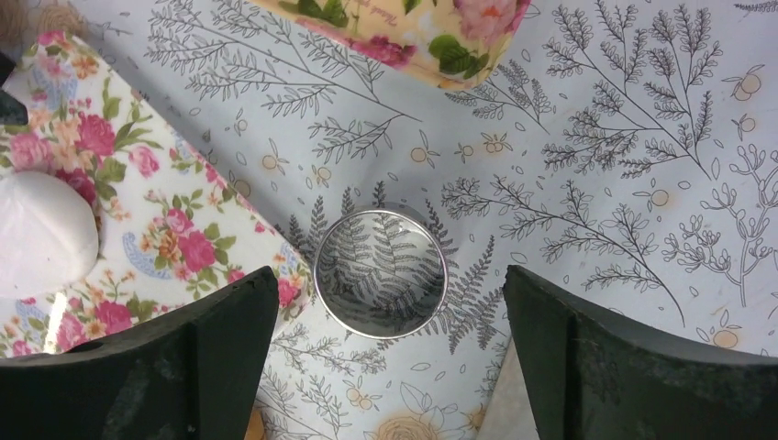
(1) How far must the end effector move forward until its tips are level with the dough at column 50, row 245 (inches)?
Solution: 2.4 inches
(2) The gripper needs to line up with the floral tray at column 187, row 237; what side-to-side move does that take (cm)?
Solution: 12.7 centimeters to the left
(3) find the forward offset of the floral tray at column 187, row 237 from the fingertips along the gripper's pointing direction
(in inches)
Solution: 2.7 inches
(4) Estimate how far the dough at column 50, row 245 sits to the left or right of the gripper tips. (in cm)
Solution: 20.9 centimeters to the left
